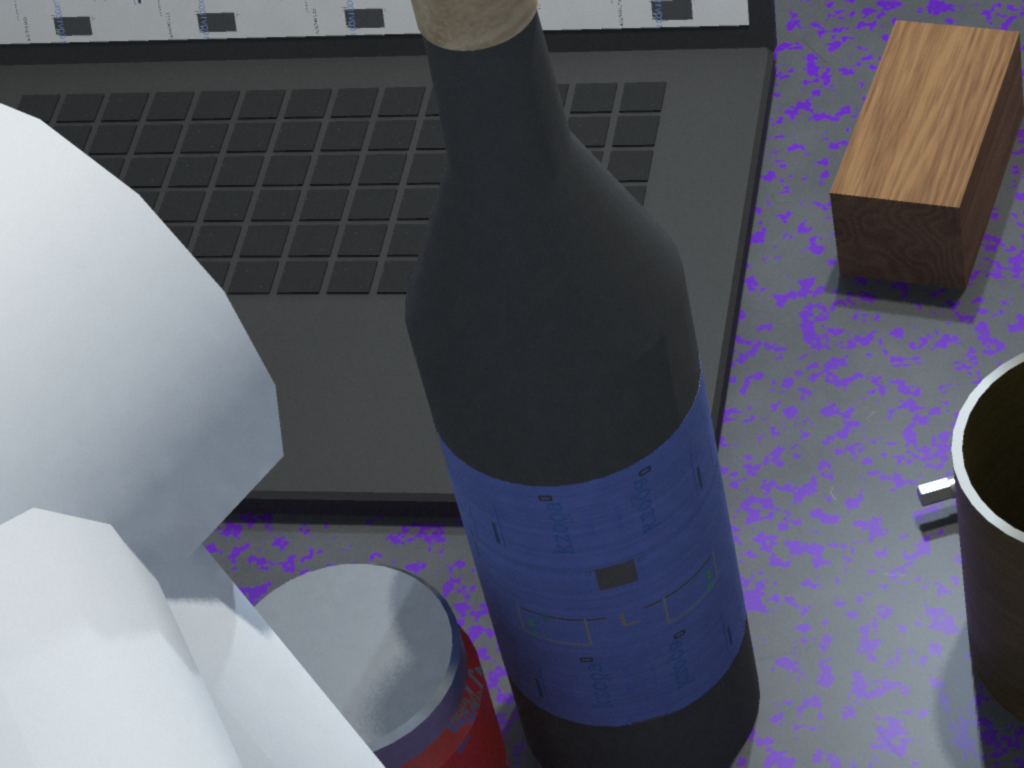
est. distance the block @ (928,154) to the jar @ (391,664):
30.3cm
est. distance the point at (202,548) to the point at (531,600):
24.5cm
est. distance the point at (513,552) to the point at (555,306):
9.4cm
